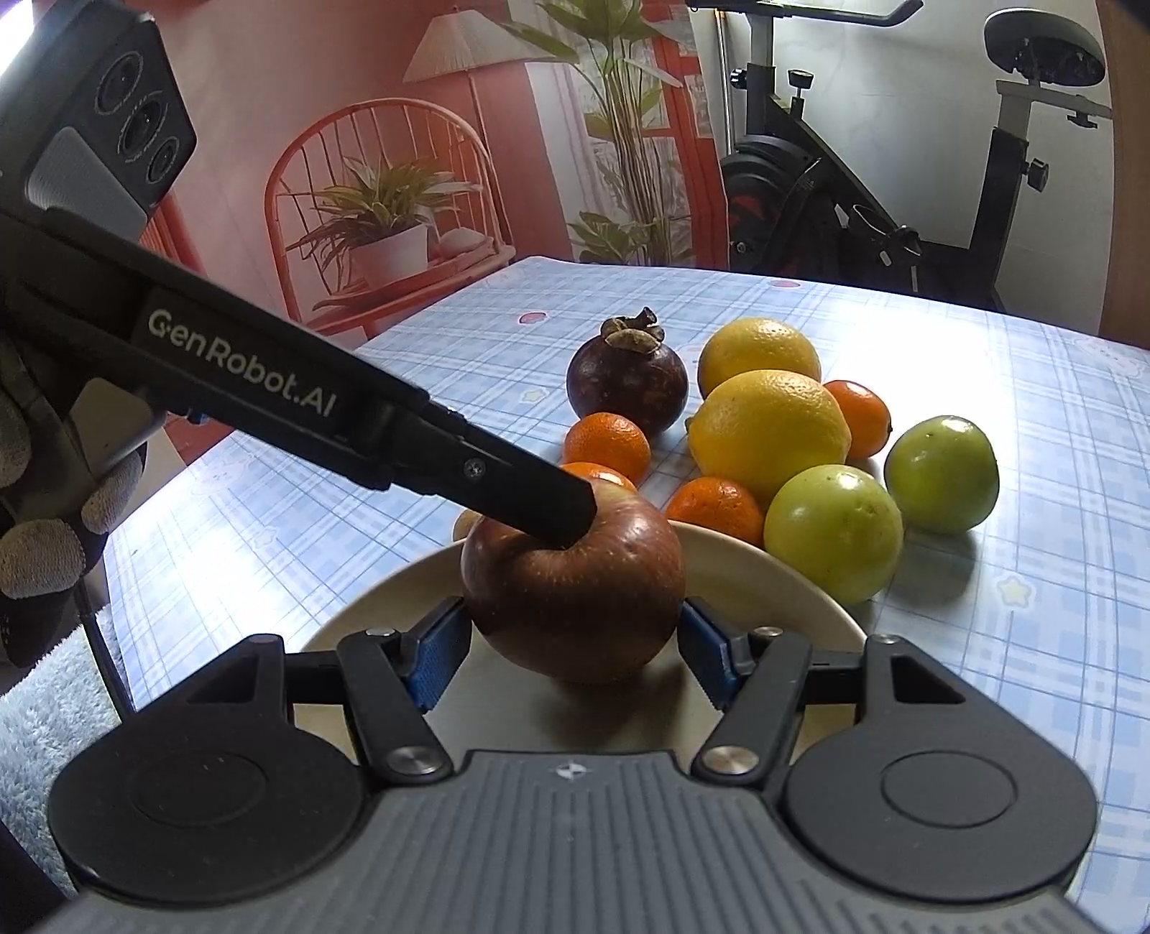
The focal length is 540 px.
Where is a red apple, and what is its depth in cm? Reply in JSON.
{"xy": [589, 611], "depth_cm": 11.2}
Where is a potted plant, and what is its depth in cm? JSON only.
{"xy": [377, 218], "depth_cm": 78.1}
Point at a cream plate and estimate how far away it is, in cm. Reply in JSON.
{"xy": [497, 705], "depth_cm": 16.2}
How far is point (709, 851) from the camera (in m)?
0.041
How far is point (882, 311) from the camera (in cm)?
33.3
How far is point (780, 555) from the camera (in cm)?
15.4
